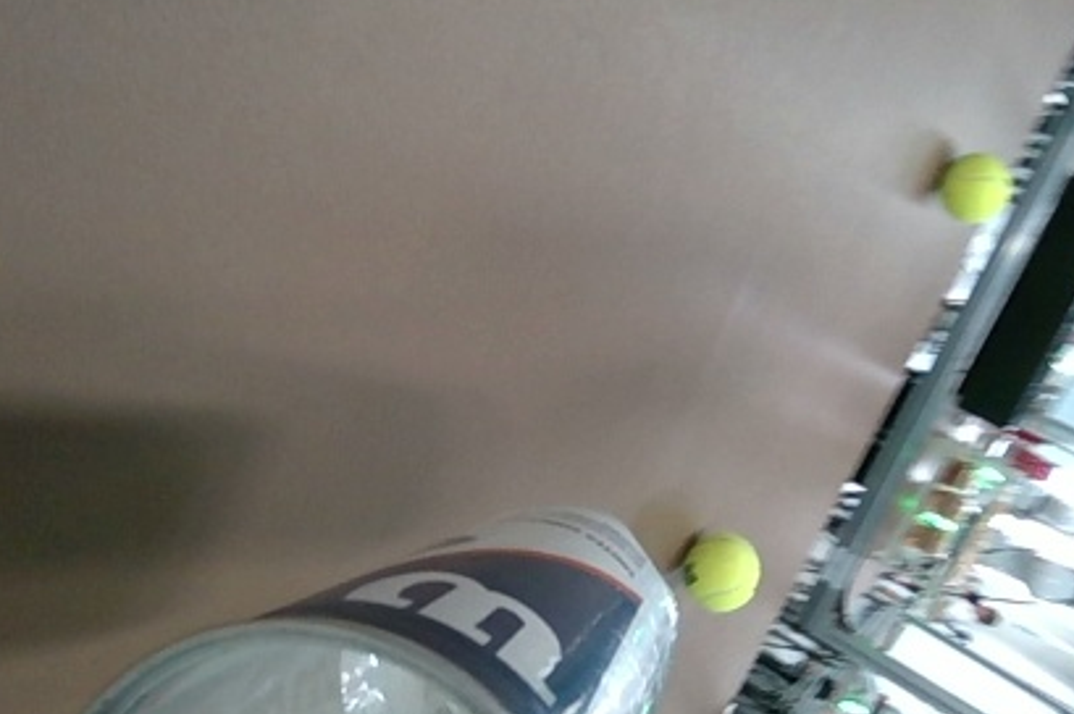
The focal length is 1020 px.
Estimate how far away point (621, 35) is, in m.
0.403
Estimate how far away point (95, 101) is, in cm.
23.3
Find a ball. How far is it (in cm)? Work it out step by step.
Position in the image: (723, 565)
Endpoints: (695, 543), (749, 597)
Size in the image = sqrt((749 - 695)^2 + (597 - 543)^2) = 76 px
Physical size ≈ 6.6 cm
Depth = focal length * physical size / size in the image = 1020 * 6.6 / 76 = 88.6 cm
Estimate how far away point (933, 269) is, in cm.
121.2
